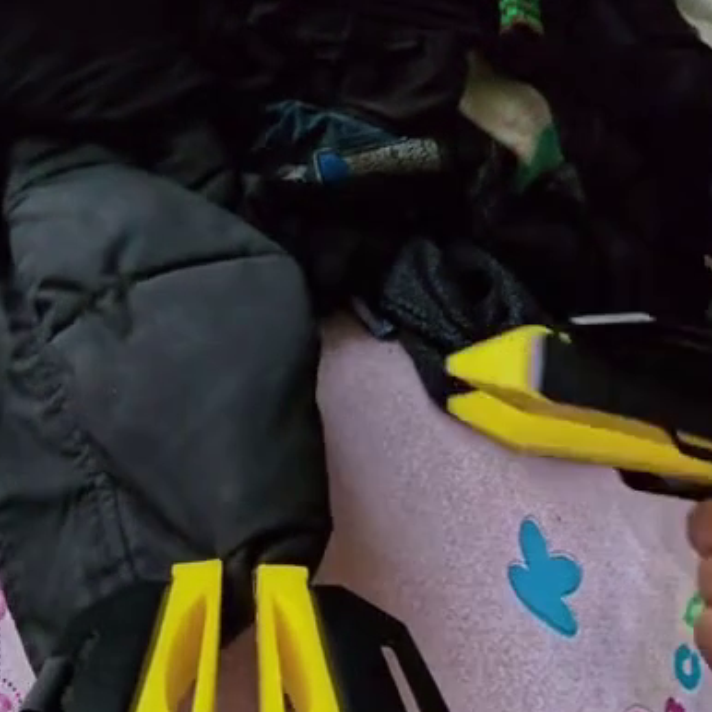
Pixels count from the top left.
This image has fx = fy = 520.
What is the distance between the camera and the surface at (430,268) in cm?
Around 42.8cm.
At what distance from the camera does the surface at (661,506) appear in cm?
Around 45.9cm.
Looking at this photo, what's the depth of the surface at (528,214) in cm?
Around 42.5cm.
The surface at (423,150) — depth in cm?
Around 39.3cm.
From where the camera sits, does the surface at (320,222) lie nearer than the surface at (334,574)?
No.
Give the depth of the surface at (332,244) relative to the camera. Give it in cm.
Around 40.8cm.
